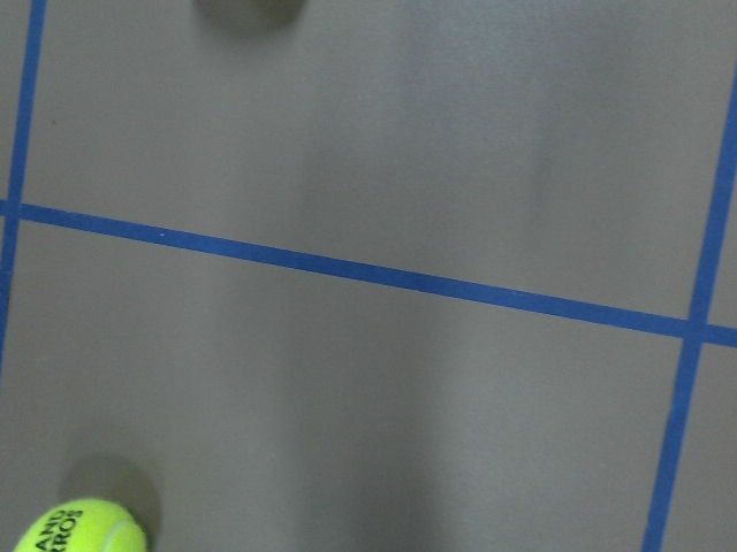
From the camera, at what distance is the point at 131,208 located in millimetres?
318

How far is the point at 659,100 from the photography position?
0.923 ft

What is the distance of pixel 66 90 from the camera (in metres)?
0.317

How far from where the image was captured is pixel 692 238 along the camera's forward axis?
0.284 meters

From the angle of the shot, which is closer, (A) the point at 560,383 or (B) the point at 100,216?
(A) the point at 560,383

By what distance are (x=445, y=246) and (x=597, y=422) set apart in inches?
5.10

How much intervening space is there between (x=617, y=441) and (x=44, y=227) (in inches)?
14.16

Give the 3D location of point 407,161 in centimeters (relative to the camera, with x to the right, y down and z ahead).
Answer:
(2.2, -6.3, 29.8)

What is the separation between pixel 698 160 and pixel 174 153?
291 millimetres

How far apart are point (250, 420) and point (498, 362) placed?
15.0 cm

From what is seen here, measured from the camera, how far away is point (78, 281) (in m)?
0.324

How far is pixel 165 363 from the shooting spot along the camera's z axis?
1.055ft

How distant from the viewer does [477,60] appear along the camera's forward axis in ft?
0.953

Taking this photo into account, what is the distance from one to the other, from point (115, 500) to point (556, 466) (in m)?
0.268

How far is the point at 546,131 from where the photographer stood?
28.9 cm

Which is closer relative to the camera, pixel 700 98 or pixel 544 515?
pixel 700 98

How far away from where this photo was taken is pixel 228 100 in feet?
1.008

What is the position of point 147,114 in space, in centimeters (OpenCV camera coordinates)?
(-13.0, -9.4, 31.3)

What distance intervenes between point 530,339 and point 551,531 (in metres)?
0.112

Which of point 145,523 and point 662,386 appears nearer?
point 662,386

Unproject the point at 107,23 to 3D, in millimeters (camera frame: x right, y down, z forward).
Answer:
(-154, -148, 312)
